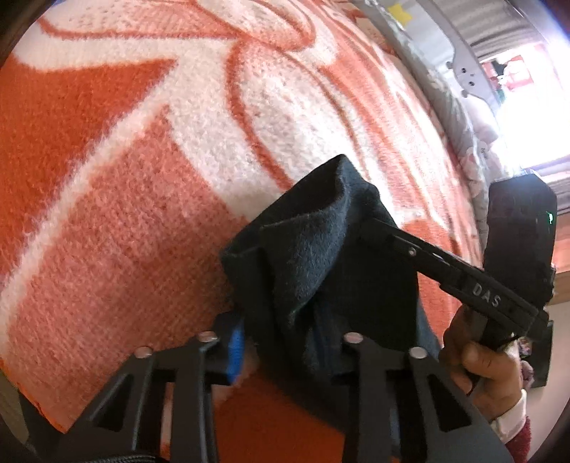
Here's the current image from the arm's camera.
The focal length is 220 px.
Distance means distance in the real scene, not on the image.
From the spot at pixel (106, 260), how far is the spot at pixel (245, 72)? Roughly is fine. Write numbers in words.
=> six inches
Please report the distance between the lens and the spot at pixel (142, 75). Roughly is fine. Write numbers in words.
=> three inches
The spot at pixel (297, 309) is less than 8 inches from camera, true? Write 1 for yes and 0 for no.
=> 1
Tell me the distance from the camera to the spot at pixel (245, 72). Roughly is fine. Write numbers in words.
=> five inches
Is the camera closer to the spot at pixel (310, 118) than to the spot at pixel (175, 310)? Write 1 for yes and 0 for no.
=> 0
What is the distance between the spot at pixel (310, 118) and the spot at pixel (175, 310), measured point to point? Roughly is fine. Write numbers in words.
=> seven inches
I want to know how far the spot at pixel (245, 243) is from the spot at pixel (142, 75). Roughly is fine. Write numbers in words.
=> five inches
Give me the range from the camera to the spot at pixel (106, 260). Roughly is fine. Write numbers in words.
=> three inches
